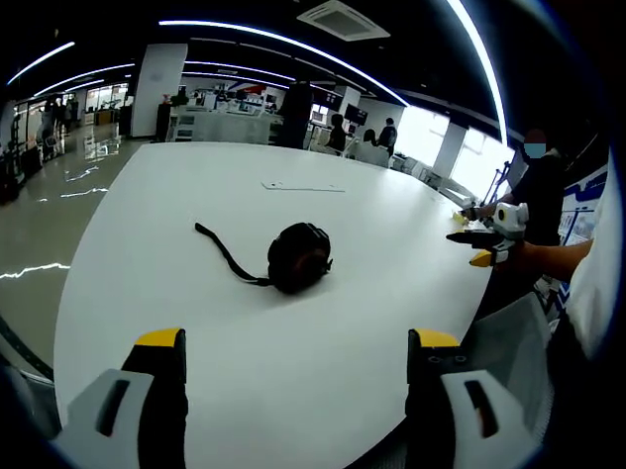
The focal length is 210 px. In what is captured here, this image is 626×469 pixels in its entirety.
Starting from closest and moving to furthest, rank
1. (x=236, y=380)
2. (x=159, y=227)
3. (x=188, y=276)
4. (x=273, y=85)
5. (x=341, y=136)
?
1. (x=236, y=380)
2. (x=188, y=276)
3. (x=159, y=227)
4. (x=341, y=136)
5. (x=273, y=85)

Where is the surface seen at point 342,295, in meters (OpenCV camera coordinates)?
(0.045, 0.092, 0.307)

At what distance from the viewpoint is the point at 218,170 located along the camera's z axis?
59.2cm

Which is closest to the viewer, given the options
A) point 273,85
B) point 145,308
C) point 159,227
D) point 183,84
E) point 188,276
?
point 145,308

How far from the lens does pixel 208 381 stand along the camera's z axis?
0.148 meters

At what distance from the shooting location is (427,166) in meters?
5.240

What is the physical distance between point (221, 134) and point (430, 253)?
1.112 m

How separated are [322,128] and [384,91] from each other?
3469mm

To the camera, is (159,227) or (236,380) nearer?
(236,380)

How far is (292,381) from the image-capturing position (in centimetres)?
17.8

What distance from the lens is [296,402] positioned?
15.8 cm

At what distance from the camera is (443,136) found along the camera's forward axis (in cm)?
470.1

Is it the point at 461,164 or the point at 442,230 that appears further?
the point at 461,164

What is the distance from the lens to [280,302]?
26.4cm

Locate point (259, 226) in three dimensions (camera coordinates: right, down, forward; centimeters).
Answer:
(-10.4, -1.7, 39.6)

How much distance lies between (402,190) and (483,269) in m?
0.685

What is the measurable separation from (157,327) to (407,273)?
0.445 meters

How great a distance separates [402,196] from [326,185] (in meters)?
0.491

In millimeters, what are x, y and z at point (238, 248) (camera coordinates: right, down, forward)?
(-122, 23, 325)

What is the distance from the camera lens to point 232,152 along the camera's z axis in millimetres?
801

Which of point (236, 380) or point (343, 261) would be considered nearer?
point (236, 380)

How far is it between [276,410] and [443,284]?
43.3cm

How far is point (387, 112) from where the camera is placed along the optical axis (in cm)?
586.1
